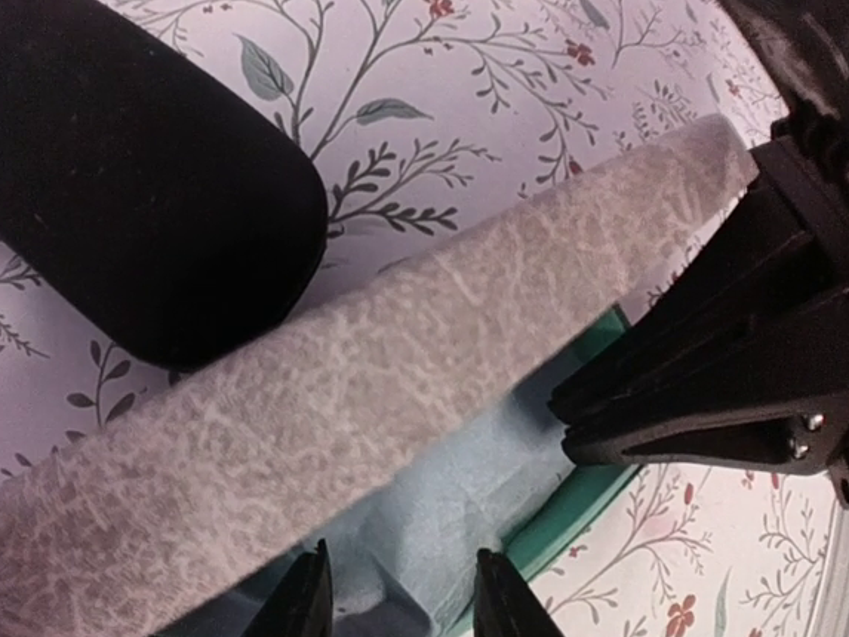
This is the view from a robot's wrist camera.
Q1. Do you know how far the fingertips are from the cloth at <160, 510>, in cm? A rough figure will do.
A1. That's about 7 cm.

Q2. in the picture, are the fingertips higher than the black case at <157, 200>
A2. No.

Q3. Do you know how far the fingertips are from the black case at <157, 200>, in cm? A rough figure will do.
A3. That's about 9 cm.

